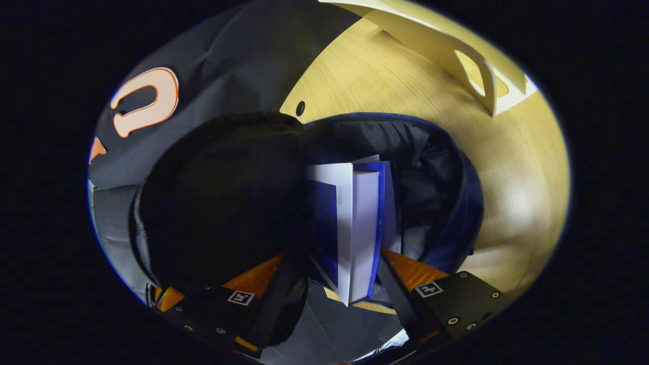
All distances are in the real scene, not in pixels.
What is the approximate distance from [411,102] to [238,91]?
0.45m

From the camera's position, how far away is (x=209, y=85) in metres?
0.26

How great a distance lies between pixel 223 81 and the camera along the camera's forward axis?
281mm

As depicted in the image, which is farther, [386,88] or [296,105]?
[296,105]

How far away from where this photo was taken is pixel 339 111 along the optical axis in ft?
1.02

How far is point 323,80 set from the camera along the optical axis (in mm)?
329

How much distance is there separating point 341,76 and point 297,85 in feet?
0.65

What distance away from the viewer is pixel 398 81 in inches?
7.59

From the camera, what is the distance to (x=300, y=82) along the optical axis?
40.2cm

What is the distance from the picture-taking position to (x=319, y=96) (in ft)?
1.16

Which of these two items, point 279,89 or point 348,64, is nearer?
point 348,64

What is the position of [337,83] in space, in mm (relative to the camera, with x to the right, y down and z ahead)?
(28, -266, 300)

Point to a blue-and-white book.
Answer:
(355, 222)

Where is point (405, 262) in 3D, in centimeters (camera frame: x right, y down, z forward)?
(6.3, 6.7, 10.2)

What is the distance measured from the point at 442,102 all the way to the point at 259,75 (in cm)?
44.6

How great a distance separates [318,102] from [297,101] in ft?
0.36

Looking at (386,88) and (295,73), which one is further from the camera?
(295,73)
